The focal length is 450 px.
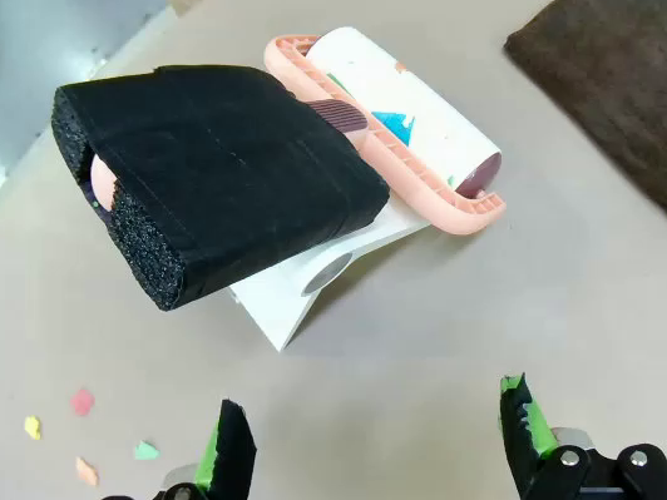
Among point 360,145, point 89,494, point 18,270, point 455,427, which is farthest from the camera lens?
point 18,270

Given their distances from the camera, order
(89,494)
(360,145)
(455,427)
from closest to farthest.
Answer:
(360,145) → (455,427) → (89,494)

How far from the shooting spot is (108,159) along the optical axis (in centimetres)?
10.3

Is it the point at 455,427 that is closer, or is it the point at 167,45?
the point at 455,427

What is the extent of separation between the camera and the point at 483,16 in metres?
0.260

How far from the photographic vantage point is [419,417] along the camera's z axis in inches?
8.85

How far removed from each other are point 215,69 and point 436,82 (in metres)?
0.155

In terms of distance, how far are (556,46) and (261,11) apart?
19.7cm

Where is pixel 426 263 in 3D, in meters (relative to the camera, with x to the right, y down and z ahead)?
(0.050, 0.007, 0.239)

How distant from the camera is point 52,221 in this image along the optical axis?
28.9 centimetres

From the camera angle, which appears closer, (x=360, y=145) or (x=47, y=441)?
(x=360, y=145)

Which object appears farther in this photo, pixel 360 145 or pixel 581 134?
pixel 581 134

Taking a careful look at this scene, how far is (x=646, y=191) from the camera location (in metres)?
0.220

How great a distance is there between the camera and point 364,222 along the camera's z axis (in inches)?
6.06

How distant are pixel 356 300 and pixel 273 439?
9.1 cm

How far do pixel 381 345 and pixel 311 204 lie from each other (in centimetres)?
13.0

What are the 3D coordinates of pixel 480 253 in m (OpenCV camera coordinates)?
(0.079, 0.001, 0.235)

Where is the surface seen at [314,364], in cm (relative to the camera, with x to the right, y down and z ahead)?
(-1.1, 6.2, 23.9)

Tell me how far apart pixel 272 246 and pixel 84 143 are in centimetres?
5.8

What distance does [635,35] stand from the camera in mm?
231

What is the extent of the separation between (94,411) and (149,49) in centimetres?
26.2

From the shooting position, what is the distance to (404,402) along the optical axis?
22.7 cm

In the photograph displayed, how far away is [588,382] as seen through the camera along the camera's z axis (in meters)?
0.212
